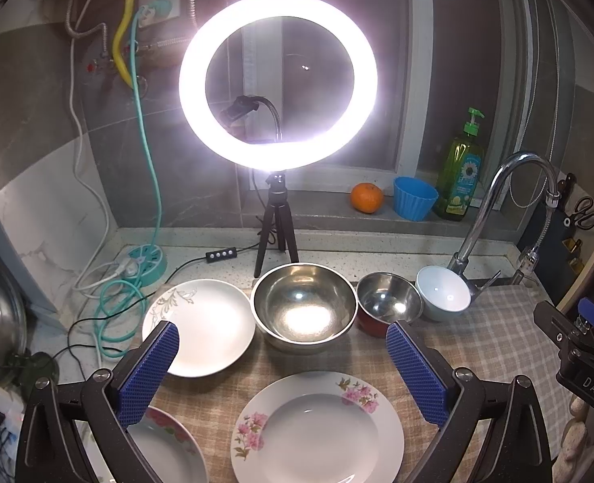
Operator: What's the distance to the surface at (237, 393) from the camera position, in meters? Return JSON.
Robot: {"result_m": 0.276}
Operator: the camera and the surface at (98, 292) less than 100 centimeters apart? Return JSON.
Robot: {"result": true}
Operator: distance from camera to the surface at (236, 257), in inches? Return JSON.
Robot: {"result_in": 21.1}
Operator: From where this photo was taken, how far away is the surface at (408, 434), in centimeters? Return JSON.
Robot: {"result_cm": 22.6}
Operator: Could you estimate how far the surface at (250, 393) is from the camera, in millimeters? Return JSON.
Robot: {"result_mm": 275}
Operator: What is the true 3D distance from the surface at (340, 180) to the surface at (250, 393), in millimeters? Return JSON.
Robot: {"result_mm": 506}
